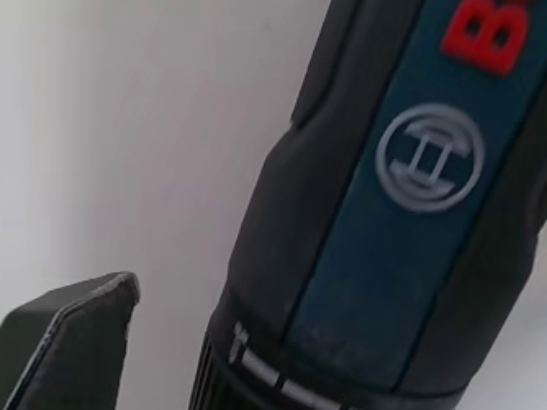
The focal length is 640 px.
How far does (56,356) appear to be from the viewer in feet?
0.241

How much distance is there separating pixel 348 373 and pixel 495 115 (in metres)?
0.037

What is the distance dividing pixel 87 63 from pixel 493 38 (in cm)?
7.5

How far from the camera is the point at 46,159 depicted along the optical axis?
12.9cm

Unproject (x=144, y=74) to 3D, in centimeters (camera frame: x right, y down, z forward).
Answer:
(-2.2, -2.2, 11.6)

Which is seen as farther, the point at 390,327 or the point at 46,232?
the point at 46,232

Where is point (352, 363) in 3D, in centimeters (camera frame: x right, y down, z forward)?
(1.0, 2.0, 8.3)

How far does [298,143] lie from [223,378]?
35 mm

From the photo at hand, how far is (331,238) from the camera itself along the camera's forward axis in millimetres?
83

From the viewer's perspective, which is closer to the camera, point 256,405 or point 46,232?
point 256,405

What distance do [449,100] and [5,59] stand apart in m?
0.088

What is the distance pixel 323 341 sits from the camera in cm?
8.3

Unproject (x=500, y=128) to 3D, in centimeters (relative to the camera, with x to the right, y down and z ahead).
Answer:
(2.7, -0.9, 7.5)

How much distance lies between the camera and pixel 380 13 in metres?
0.072

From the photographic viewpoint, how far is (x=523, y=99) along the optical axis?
2.92 inches

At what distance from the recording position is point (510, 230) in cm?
7.9

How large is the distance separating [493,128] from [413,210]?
0.044ft

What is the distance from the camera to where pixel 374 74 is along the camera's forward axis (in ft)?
0.246

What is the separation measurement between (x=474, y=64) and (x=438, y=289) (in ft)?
0.092

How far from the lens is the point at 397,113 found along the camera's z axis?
0.250 feet
